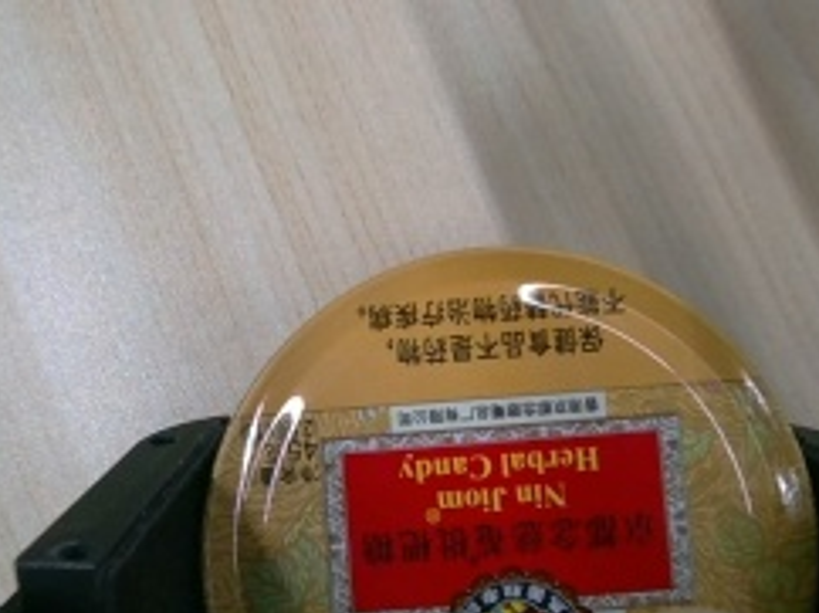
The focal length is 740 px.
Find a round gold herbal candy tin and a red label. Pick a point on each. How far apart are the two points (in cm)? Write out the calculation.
Round gold herbal candy tin: pixel (509, 550), depth ≈ 7.1 cm
Red label: pixel (549, 502), depth ≈ 7.1 cm
Gap across the image ≈ 0.6 cm
Depth gap = 7.1 - 7.1 = 0.0 cm
Distance = √(gap across the image² + depth gap²) = √(0.6² + 0.0²) = 0.6 cm
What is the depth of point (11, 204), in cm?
10.9
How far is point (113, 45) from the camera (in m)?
0.111
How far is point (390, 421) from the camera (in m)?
0.072
